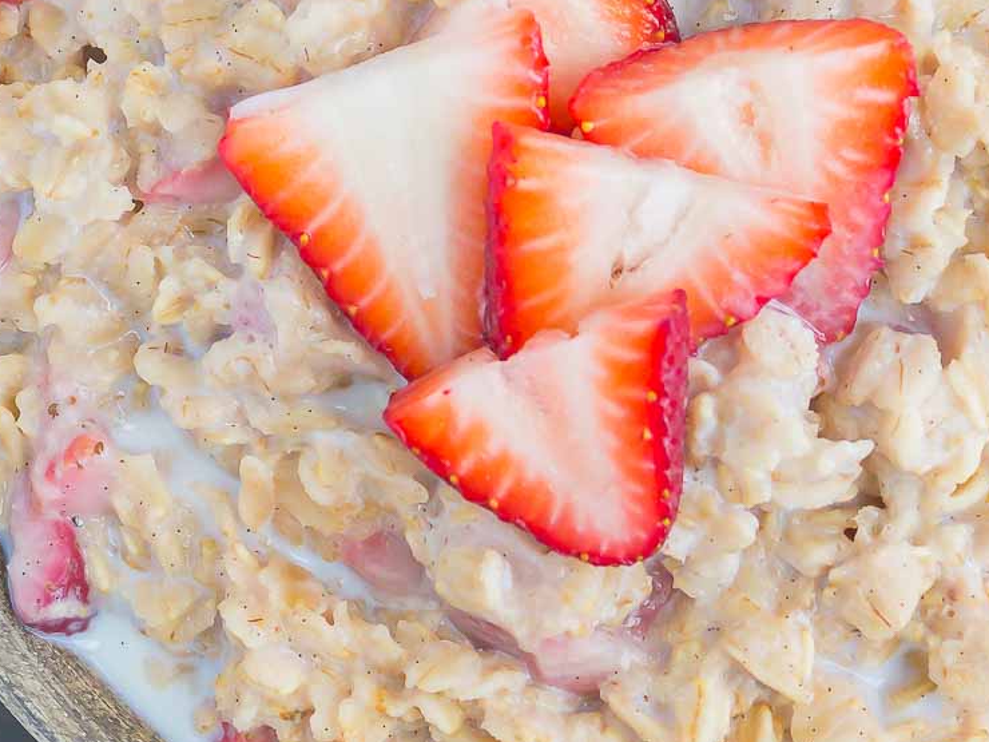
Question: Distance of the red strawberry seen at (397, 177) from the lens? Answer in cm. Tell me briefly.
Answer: It's about 31 cm away.

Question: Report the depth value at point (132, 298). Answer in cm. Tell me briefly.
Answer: Its depth is about 32 cm.

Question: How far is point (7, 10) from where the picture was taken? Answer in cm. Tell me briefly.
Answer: That's 34 cm.

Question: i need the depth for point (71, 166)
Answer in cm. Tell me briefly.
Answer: Somewhere near 32 cm.

